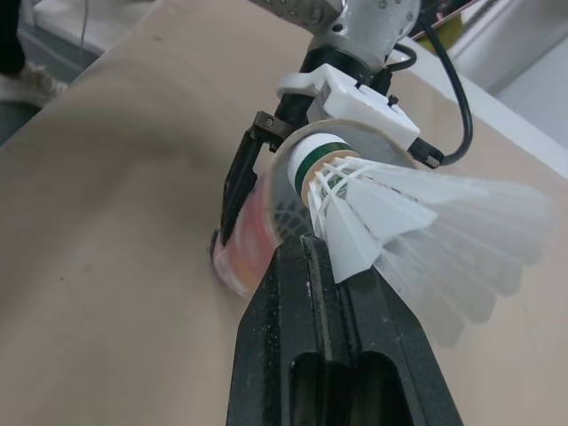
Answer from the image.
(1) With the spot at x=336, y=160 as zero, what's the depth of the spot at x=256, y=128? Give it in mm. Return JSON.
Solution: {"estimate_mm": 108}
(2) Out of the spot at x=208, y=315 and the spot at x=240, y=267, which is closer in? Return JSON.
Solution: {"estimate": "spot at x=240, y=267"}
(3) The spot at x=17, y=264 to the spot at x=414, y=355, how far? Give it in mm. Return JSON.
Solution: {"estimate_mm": 222}
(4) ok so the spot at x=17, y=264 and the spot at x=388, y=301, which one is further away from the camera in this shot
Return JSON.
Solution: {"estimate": "spot at x=17, y=264"}
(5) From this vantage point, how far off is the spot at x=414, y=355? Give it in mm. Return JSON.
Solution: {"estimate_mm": 58}
